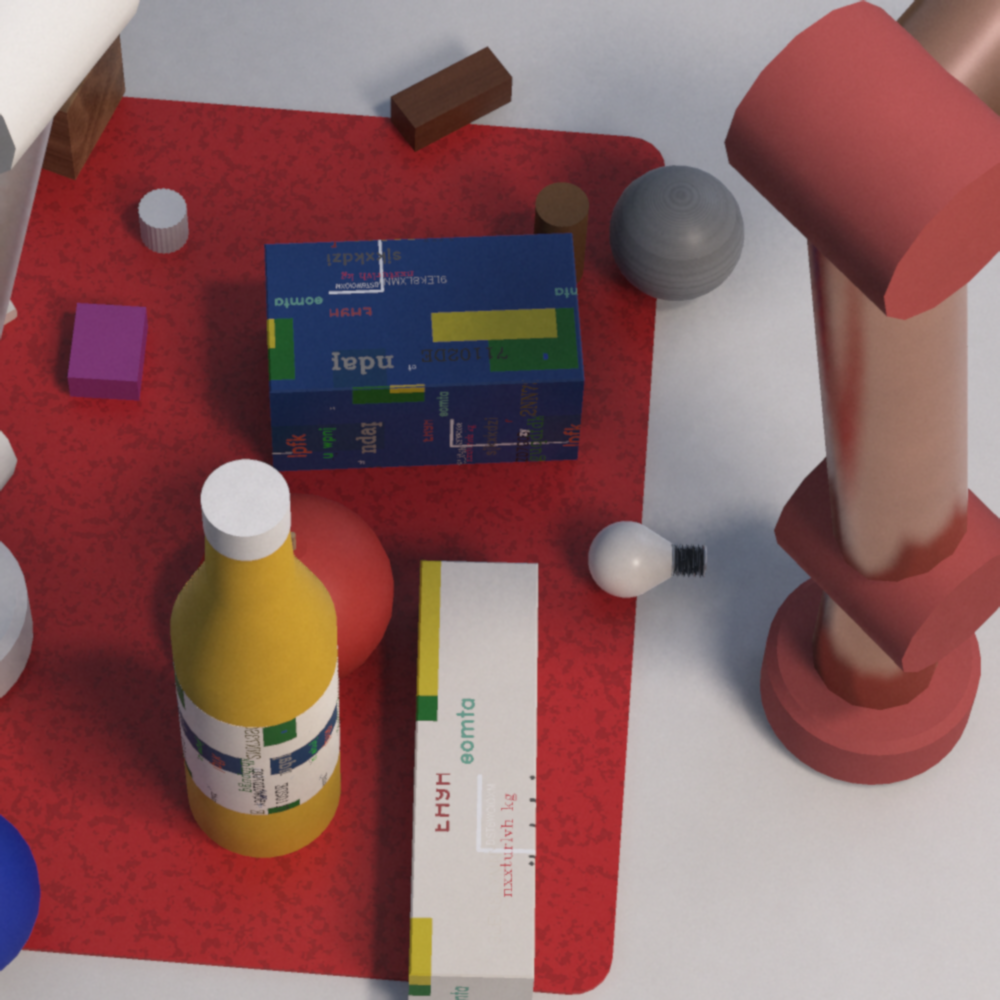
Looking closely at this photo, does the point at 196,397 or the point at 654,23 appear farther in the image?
the point at 654,23

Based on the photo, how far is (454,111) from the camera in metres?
1.617

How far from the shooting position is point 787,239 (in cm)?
161.1

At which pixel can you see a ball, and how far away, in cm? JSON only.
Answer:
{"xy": [676, 233], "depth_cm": 154.5}

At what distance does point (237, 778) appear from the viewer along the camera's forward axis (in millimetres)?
1399

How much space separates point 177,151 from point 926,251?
59.9 centimetres

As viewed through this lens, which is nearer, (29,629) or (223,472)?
(223,472)

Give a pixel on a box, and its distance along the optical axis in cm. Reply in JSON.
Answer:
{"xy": [423, 351], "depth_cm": 150.0}

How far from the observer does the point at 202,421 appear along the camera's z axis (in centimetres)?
155.6

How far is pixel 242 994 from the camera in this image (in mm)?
1434

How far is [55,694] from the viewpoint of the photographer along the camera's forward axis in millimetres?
1492

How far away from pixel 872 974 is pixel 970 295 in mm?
316

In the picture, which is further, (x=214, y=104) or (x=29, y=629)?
(x=214, y=104)

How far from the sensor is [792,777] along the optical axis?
148.5cm

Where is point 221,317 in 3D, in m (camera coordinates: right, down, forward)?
(-0.117, -0.077, 1.581)

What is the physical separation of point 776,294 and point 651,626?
0.170 metres

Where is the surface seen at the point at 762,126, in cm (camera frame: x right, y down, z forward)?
(7.7, -11.0, 110.1)

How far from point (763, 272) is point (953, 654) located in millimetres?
213

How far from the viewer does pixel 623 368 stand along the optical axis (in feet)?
5.163
